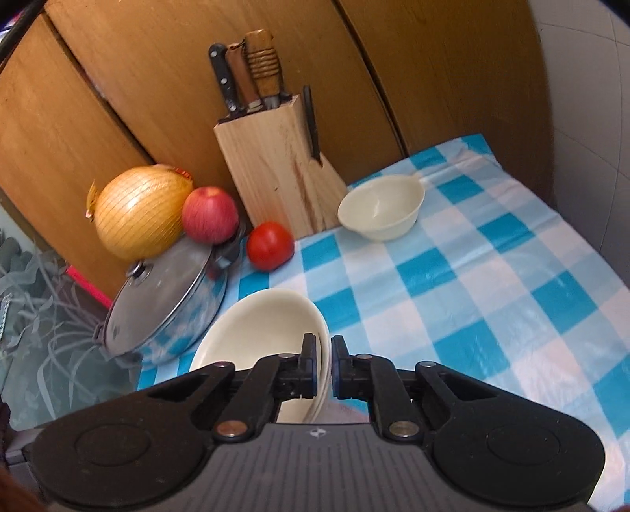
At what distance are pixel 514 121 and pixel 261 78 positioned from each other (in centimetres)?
47.3

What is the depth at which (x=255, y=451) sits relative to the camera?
0.049 meters

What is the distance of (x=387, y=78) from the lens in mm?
369

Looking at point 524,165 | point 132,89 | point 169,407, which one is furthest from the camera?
point 524,165

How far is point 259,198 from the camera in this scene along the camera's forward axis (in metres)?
0.405

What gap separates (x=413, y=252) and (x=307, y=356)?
25.8cm

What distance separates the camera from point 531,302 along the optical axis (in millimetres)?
221

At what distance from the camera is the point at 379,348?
271mm

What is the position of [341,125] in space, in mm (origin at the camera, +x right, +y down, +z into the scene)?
(39, -233, 422)

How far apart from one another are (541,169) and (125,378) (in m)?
1.243

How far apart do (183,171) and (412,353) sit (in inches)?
16.41

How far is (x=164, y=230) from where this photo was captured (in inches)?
14.87

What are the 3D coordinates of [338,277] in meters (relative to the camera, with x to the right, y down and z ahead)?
(0.025, 0.005, 0.360)

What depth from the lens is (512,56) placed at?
328 millimetres

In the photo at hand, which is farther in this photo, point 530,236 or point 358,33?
point 358,33

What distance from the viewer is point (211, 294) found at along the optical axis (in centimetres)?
38.7

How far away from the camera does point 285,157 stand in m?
0.359

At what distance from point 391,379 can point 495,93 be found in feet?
1.813

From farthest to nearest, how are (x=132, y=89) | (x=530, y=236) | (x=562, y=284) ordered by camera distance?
(x=132, y=89), (x=530, y=236), (x=562, y=284)

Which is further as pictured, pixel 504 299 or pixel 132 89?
pixel 132 89

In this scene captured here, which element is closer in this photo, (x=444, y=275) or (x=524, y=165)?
(x=444, y=275)

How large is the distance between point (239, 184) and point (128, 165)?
229 millimetres

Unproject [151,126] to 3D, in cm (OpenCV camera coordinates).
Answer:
(-25.9, -23.0, 36.4)
